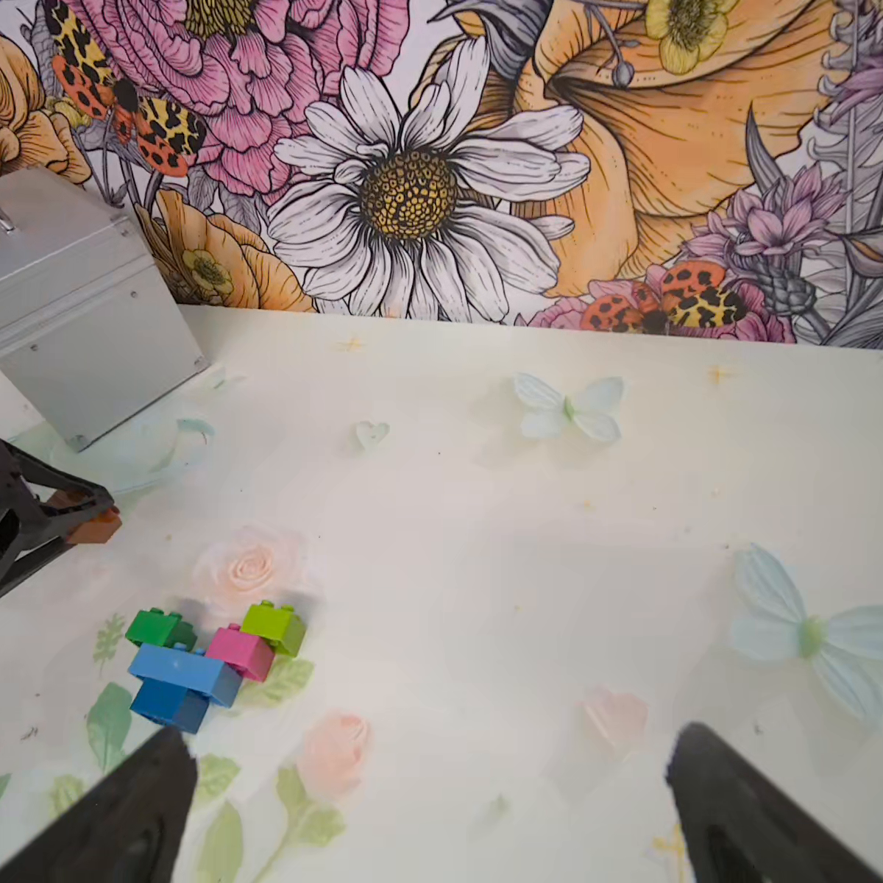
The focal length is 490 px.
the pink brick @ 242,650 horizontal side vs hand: left
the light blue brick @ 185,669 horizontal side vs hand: left
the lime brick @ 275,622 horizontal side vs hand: left
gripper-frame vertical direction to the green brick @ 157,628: down
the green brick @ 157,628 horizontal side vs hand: left
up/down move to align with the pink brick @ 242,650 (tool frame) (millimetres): 159 down
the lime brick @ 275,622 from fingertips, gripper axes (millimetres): 106 to the left / 151 down / 188 forward
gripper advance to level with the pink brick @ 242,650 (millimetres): 173
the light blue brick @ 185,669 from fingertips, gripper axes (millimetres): 159 to the left / 165 down / 164 forward
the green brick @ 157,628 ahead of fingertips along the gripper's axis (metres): 0.191
